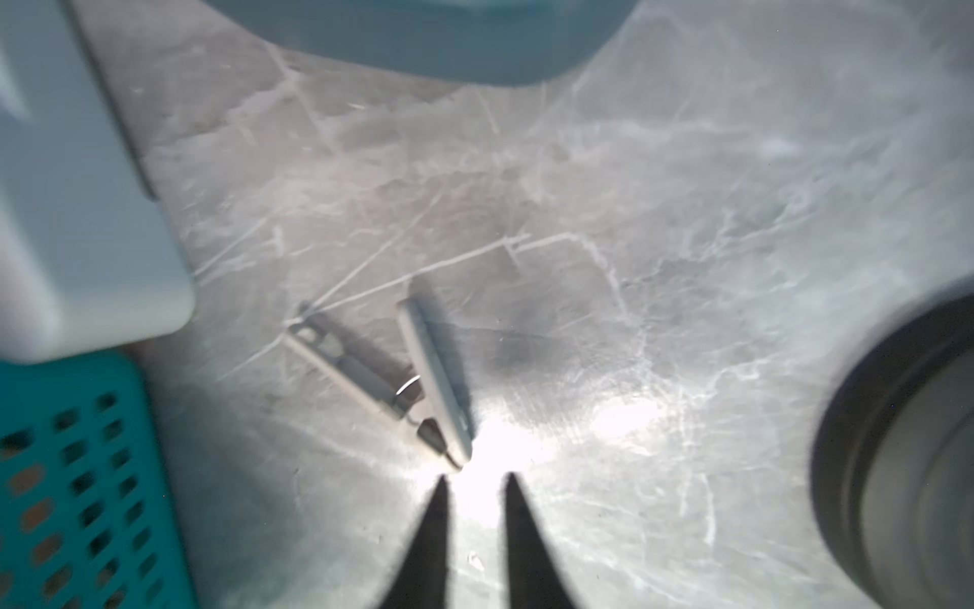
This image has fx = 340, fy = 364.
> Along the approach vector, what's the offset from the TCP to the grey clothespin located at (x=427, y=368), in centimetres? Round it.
4 centimeters.
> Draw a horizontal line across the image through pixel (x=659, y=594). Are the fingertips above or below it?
In the image, the fingertips are above pixel (x=659, y=594).
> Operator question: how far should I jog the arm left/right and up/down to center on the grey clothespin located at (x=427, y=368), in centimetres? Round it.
Left 2 centimeters, up 1 centimeter.
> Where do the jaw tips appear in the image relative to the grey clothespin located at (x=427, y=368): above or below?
In the image, the jaw tips are below the grey clothespin located at (x=427, y=368).
